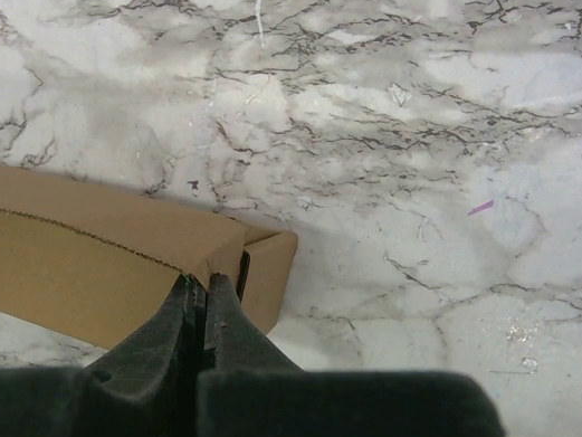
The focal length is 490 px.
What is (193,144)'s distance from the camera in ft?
0.86

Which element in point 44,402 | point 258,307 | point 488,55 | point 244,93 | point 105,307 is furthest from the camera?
point 244,93

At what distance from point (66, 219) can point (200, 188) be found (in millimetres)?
115

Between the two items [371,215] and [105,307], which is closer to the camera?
[105,307]

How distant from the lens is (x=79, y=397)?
0.03 metres

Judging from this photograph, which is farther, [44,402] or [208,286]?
[208,286]

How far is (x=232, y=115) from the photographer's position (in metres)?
0.26

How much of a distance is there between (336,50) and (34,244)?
0.17m

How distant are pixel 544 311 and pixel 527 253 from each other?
28mm

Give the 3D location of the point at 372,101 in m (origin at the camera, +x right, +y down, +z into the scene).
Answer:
(0.038, -0.057, 0.243)

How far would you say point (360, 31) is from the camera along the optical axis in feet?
0.79

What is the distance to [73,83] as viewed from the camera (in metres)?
0.27

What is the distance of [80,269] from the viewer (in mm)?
177

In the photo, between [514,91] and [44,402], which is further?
[514,91]

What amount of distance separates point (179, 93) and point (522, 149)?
17.1 cm

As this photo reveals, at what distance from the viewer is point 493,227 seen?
0.781 feet

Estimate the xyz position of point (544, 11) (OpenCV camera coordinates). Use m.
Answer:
(0.108, -0.089, 0.225)

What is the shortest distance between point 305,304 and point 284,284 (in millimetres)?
17

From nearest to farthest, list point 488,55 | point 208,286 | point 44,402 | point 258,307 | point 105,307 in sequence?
1. point 44,402
2. point 208,286
3. point 105,307
4. point 258,307
5. point 488,55

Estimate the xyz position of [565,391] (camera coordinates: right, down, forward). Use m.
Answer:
(0.125, 0.080, 0.240)

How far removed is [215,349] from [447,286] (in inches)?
7.20

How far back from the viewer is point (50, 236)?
0.18 meters

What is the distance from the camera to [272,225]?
25.9 cm
